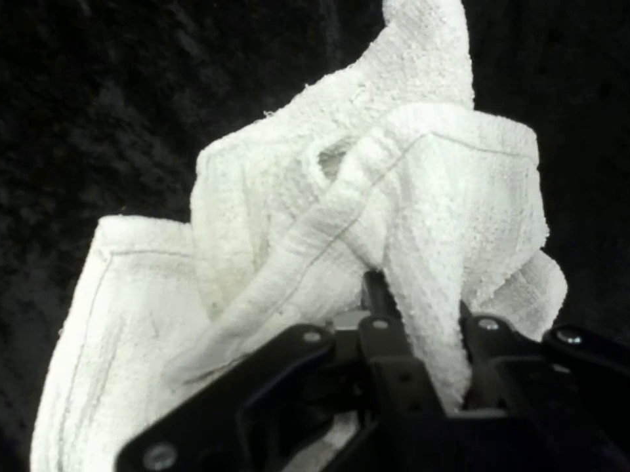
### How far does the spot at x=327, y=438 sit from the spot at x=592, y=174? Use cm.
roughly 16.0 centimeters

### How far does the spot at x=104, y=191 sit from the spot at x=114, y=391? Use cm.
roughly 8.1 centimeters

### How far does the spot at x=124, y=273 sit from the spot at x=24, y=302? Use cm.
roughly 5.7 centimeters

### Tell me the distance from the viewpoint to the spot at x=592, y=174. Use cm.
Looks like 20.4 centimeters.

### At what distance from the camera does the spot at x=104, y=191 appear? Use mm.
Roughly 196 millimeters.

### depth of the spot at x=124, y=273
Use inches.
Around 6.6 inches.

